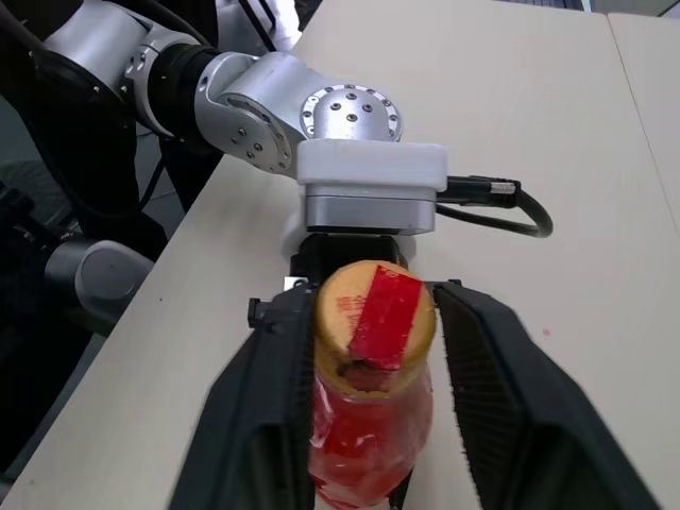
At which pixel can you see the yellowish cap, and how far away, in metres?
[374, 322], 0.092 metres

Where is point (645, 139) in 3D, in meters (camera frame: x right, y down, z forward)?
(0.315, -0.116, 0.413)

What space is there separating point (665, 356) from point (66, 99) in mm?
424

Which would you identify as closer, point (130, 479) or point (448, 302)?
point (448, 302)

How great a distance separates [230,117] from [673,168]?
41.1cm

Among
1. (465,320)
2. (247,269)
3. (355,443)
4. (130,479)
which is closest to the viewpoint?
(465,320)

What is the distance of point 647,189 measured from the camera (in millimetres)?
372

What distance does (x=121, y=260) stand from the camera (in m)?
0.42

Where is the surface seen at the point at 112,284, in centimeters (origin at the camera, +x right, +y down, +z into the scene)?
(-21.0, 2.7, 40.1)

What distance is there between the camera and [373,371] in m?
0.09

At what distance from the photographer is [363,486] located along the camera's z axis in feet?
0.47

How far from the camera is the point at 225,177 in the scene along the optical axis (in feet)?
1.21

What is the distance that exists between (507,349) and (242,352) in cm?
4.4

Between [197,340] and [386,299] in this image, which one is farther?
[197,340]

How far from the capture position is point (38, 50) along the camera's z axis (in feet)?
0.80

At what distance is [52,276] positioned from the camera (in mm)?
391

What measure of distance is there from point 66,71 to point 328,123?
17.0 cm

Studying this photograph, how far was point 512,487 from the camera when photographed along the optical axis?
0.07 meters
